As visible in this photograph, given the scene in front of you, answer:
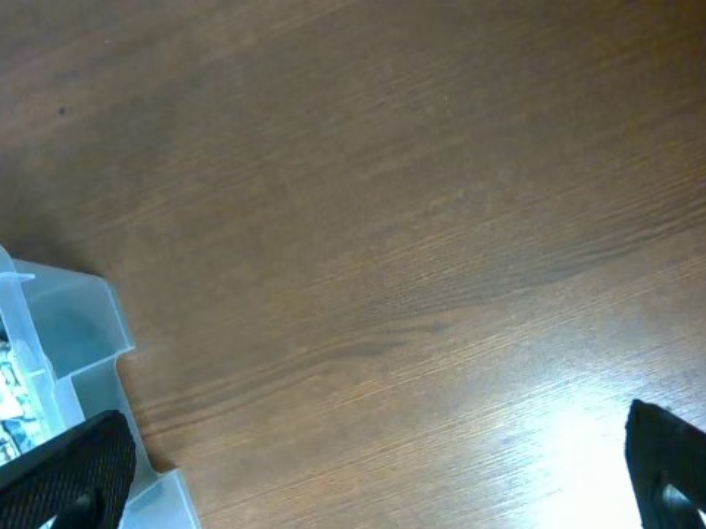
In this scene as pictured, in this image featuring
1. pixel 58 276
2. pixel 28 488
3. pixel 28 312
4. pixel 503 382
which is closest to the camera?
pixel 28 488

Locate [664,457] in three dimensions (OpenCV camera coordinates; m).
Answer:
(0.052, 0.032, 0.078)

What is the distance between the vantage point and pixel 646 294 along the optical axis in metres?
0.370

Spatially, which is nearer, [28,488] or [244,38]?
[28,488]

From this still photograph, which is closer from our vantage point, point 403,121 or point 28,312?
point 28,312

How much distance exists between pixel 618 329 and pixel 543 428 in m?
0.097

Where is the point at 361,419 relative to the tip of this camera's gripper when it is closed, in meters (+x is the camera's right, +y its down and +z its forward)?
(0.006, 0.088, 0.284)

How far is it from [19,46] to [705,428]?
2.111 ft

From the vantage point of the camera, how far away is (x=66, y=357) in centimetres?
28.6

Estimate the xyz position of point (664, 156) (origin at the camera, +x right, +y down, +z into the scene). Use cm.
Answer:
(24.8, -8.6, 37.4)

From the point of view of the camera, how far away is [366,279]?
1.257 ft

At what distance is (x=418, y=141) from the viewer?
0.386m

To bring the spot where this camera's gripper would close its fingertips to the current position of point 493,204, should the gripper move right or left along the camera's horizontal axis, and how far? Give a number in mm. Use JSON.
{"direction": "right", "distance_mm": 111}

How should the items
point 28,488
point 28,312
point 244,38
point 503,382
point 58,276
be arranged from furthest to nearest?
1. point 244,38
2. point 503,382
3. point 58,276
4. point 28,312
5. point 28,488

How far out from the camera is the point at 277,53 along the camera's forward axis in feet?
1.299

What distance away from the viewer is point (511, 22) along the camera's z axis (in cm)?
38.6

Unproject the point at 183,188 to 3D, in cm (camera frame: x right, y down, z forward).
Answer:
(-14.0, -6.3, 39.5)

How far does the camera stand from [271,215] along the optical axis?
390 mm

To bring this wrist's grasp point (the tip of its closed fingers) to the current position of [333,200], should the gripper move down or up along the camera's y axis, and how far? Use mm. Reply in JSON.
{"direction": "up", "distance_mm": 86}

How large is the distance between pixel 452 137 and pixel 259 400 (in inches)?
10.34

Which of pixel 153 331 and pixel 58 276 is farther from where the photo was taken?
pixel 153 331

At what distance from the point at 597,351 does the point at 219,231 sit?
12.46 inches

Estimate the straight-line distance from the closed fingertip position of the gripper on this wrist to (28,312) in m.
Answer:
0.241

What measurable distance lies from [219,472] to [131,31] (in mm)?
374

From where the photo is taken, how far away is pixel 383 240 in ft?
1.259

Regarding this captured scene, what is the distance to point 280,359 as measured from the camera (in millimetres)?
384

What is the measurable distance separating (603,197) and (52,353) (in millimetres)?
398
